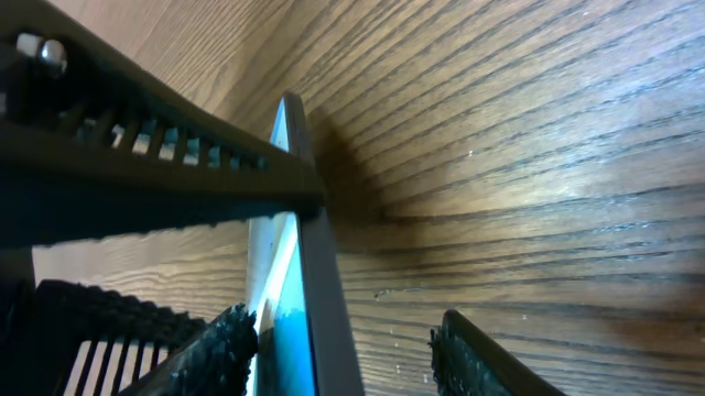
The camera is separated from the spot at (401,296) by 14.8 centimetres.
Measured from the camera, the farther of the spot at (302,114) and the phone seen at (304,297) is the spot at (302,114).
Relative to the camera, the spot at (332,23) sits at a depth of 17.0 centimetres.
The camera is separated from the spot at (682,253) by 9.0 centimetres.
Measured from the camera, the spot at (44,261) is 66.9 centimetres away.
